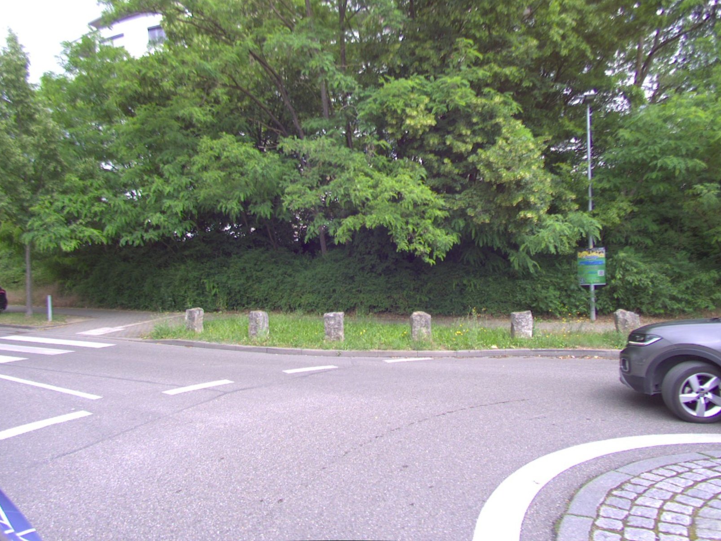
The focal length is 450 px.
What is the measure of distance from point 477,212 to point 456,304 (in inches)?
130

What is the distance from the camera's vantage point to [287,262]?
15499 millimetres

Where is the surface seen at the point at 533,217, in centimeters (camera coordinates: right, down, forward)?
(383, -113, 1010)

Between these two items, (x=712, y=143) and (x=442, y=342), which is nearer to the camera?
(x=442, y=342)

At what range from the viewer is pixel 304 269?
16285mm

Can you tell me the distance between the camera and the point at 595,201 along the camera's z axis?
12.9 m

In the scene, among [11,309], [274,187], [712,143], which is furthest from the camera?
[11,309]

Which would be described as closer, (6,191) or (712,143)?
(712,143)

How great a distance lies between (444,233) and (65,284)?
16514 millimetres

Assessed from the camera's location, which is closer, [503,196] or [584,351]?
[584,351]

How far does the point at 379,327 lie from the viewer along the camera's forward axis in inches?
432

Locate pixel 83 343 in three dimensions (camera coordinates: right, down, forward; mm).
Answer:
(-6750, 1729, 10738)

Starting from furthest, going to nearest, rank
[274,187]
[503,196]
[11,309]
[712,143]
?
[11,309] > [274,187] > [712,143] > [503,196]

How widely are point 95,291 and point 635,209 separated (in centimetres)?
1874

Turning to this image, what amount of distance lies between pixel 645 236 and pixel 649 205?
1339 mm

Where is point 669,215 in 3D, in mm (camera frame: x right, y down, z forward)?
(10697, -1840, 15955)

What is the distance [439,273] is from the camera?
1332 centimetres

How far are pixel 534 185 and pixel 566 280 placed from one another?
12.3 ft

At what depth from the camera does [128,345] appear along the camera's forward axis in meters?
10.4

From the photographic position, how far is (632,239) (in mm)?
13061

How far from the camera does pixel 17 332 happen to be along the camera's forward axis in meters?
12.6

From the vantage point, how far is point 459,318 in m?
13.1

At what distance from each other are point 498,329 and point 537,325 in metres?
0.92
